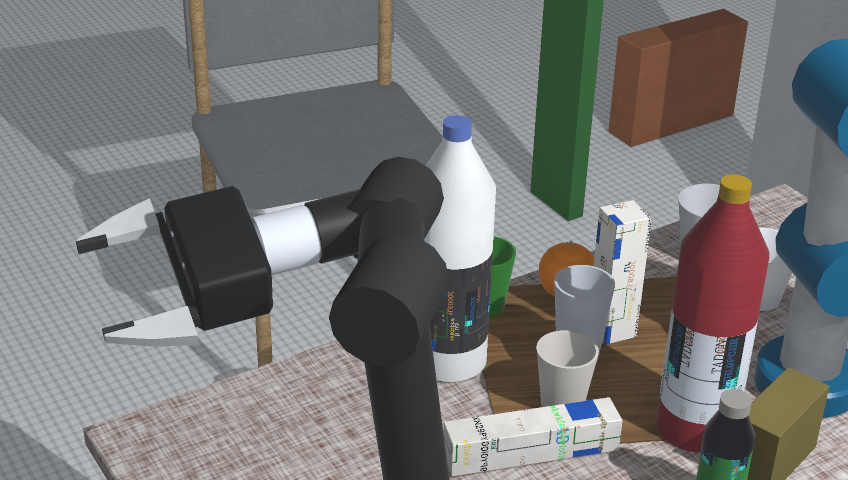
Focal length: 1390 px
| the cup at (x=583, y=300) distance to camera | 1.54 meters |
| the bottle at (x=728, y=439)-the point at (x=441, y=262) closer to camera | the point at (x=441, y=262) |
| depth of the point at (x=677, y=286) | 1.42 meters |
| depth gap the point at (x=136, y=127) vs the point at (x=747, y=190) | 2.29 meters |
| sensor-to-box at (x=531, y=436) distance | 1.45 meters |
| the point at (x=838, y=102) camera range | 1.34 meters |
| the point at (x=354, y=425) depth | 1.52 meters |
